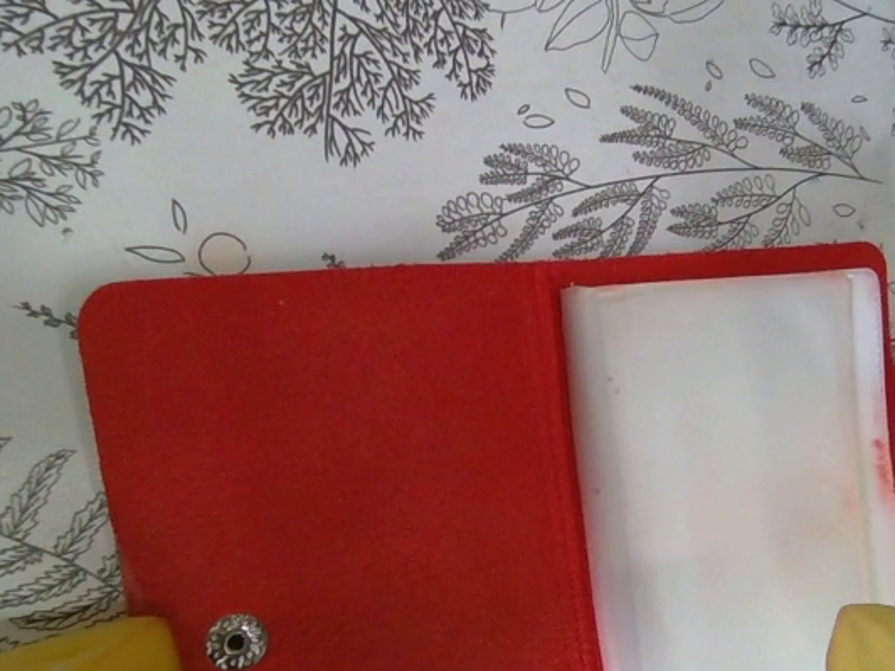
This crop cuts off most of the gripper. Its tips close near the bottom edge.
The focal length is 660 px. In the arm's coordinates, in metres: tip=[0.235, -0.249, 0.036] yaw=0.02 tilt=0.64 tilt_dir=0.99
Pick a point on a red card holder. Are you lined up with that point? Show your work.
Red card holder: pixel (338, 454)
Spot straight below the gripper: (458, 614)
Offset right in the picture: about -0.020 m
Offset up in the picture: about 0.027 m
Picture right, in the arm's axes = (cos(yaw), sin(yaw)) = (cos(0.02), sin(0.02)) = (1.000, 0.020)
Picture up, in the arm's axes = (-sin(yaw), cos(yaw)) = (-0.020, 1.000)
Move = offset right * picture right + offset up * picture up = -0.020 * (1.000, 0.020) + 0.027 * (-0.020, 1.000) = (-0.021, 0.027) m
Goal = tip + move = (0.235, -0.249) + (-0.021, 0.027) = (0.214, -0.222) m
Distance to move = sqrt((-0.021)^2 + 0.027^2) = 0.034 m
Lined up (within 0.02 m)? 0.034 >= 0.02, so no
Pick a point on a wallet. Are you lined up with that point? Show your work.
Wallet: pixel (544, 520)
Spot straight below the gripper: (458, 614)
Offset right in the picture: about 0.016 m
Offset up in the picture: about 0.015 m
Picture right, in the arm's axes = (cos(yaw), sin(yaw)) = (cos(0.02), sin(0.02)) = (1.000, 0.020)
Picture up, in the arm's axes = (-sin(yaw), cos(yaw)) = (-0.020, 1.000)
Move = offset right * picture right + offset up * picture up = 0.016 * (1.000, 0.020) + 0.015 * (-0.020, 1.000) = (0.016, 0.015) m
Goal = tip + move = (0.235, -0.249) + (0.016, 0.015) = (0.251, -0.234) m
Distance to move = sqrt(0.016^2 + 0.015^2) = 0.022 m
Lined up (within 0.02 m)? 0.022 >= 0.02, so no
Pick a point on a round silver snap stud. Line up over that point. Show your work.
Round silver snap stud: pixel (238, 639)
Spot straight below the gripper: (458, 614)
Offset right in the picture: about -0.035 m
Offset up in the picture: about 0.000 m
Picture right, in the arm's axes = (cos(yaw), sin(yaw)) = (cos(0.02), sin(0.02)) = (1.000, 0.020)
Picture up, in the arm's axes = (-sin(yaw), cos(yaw)) = (-0.020, 1.000)
Move = offset right * picture right + offset up * picture up = -0.035 * (1.000, 0.020) + 0.000 * (-0.020, 1.000) = (-0.035, -0.001) m
Goal = tip + move = (0.235, -0.249) + (-0.035, -0.001) = (0.200, -0.250) m
Distance to move = sqrt((-0.035)^2 + (-0.001)^2) = 0.035 m
Lined up already (within 0.02 m)? 0.035 >= 0.02, so no
